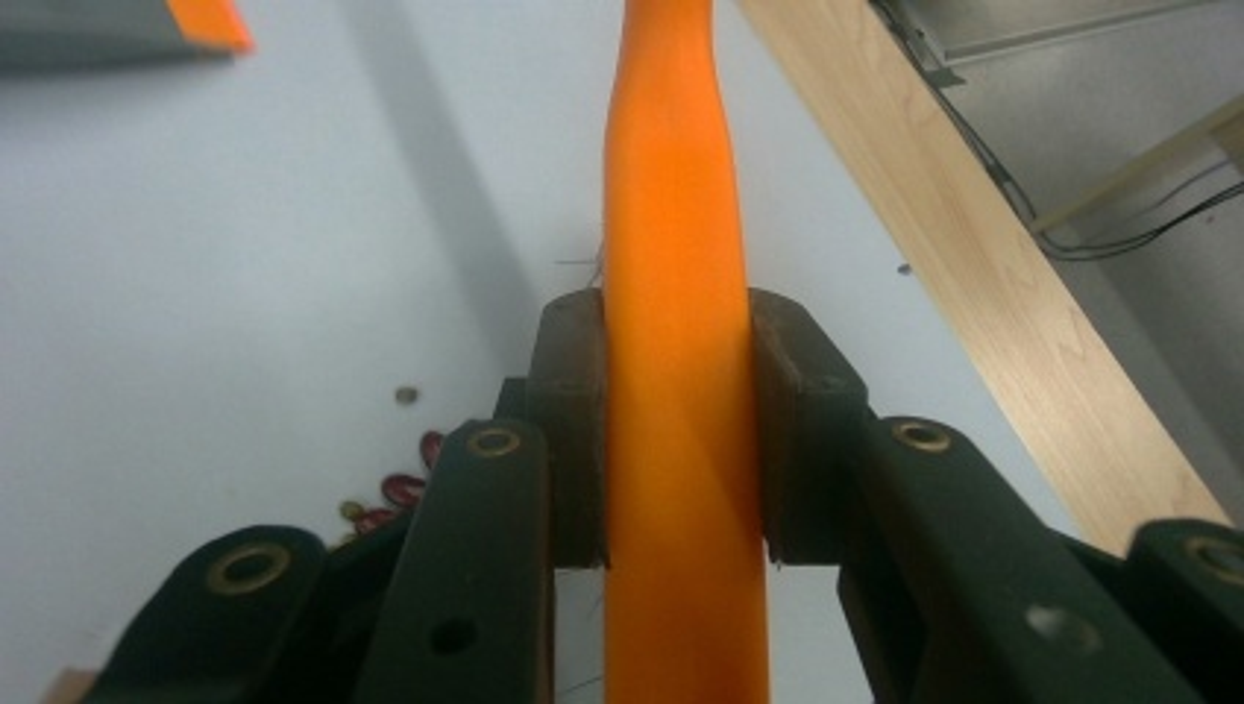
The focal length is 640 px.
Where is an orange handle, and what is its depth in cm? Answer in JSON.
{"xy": [685, 579], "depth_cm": 8.1}
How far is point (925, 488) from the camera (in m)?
0.06
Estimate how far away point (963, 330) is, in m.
0.26
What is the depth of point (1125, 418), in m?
0.27
